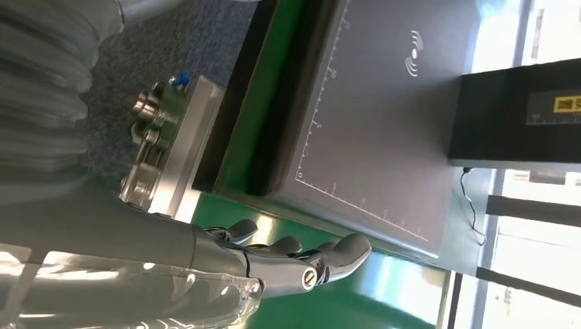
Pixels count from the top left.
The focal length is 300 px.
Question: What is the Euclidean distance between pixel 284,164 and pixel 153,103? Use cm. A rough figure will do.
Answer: Approximately 14 centimetres.

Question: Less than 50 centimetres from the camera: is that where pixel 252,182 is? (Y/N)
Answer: Y

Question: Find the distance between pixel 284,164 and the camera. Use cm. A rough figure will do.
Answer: Estimated at 22 centimetres.

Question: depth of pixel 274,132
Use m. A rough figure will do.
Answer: The depth is 0.24 metres.

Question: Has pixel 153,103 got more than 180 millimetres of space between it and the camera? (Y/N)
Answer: Y

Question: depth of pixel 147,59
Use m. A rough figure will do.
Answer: Somewhere near 0.85 metres.

